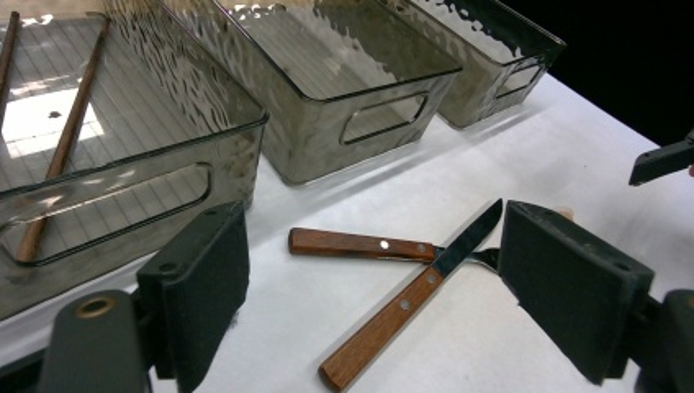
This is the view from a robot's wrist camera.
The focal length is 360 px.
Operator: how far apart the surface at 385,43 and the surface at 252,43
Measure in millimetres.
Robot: Approx. 150 mm.
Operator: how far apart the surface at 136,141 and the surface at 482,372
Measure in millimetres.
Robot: Approx. 267 mm.
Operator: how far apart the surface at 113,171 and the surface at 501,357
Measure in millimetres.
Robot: Approx. 229 mm.
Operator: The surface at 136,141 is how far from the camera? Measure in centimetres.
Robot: Approx. 24 cm.
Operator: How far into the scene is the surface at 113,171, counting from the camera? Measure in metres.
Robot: Approx. 0.14 m.
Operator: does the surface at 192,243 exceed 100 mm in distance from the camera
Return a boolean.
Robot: False
